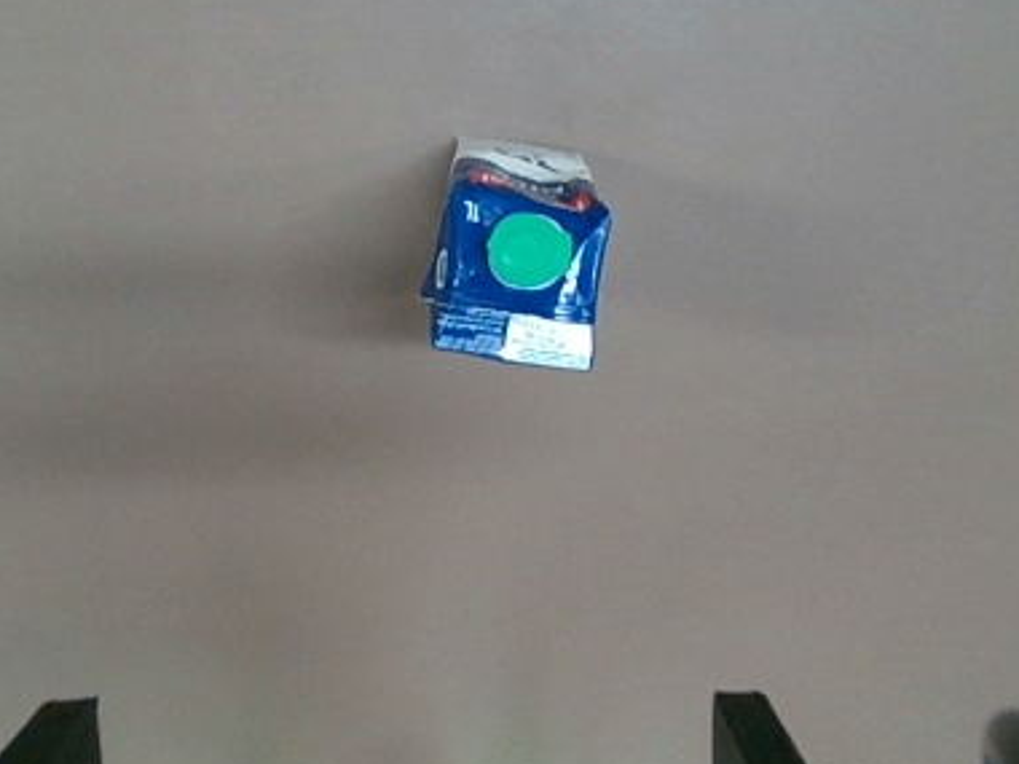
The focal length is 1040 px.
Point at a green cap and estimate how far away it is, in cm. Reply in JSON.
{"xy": [529, 256], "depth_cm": 43.8}
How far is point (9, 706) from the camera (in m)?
0.707
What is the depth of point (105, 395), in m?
0.655
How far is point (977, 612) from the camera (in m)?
0.712
